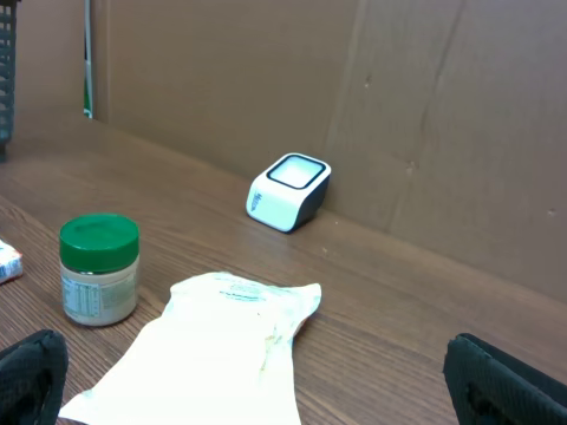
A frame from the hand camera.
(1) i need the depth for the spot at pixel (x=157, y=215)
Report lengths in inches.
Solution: It's about 21.8 in away.
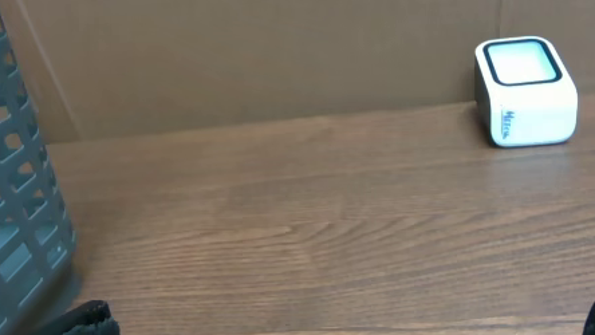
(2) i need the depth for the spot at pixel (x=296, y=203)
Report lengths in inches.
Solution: It's about 17.5 in away.
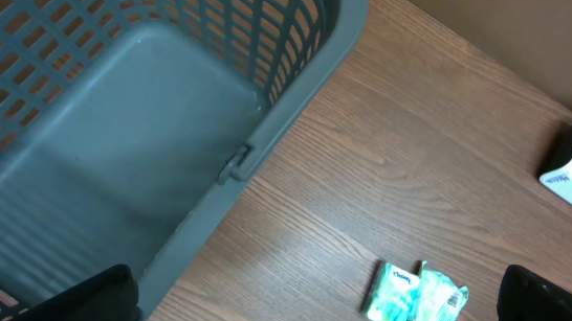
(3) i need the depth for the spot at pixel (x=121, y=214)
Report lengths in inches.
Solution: It's about 17.0 in away.
